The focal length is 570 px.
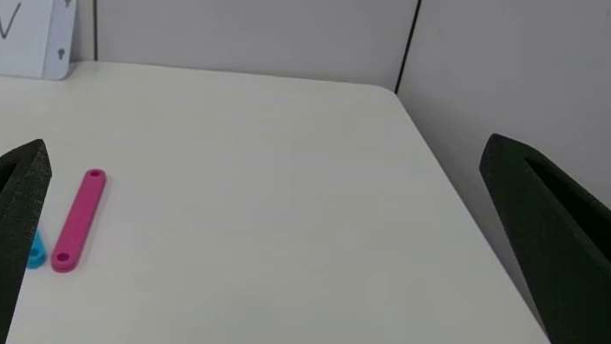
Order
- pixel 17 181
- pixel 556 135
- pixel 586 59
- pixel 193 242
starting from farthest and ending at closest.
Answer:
pixel 556 135 > pixel 586 59 > pixel 193 242 > pixel 17 181

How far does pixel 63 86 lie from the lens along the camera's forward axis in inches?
24.37

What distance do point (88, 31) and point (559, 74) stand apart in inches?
20.37

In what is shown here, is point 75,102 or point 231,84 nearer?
point 75,102

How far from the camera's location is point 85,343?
1.051 feet

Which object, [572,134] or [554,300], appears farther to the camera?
[572,134]

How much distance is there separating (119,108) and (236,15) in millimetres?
194

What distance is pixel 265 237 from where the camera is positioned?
444mm

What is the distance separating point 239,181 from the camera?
0.510 metres

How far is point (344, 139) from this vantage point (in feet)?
2.013

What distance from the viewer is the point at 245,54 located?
716 millimetres

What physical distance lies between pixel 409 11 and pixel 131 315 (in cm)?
52.7

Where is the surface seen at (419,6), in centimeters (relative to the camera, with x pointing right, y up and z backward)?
(13.5, 20.2, -72.1)

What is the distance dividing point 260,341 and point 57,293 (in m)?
0.137

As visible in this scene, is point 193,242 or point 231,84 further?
point 231,84

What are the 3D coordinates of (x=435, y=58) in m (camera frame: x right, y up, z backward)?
(0.150, 0.135, -0.704)

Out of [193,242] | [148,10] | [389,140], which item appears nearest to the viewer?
[193,242]

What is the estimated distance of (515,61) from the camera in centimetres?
59.7

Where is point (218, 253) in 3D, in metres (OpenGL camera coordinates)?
(-0.066, -0.061, -0.417)

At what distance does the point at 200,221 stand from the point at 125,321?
0.121 m

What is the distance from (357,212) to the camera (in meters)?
0.497

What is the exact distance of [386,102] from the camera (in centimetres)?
71.4

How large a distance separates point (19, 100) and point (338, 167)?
13.67 inches
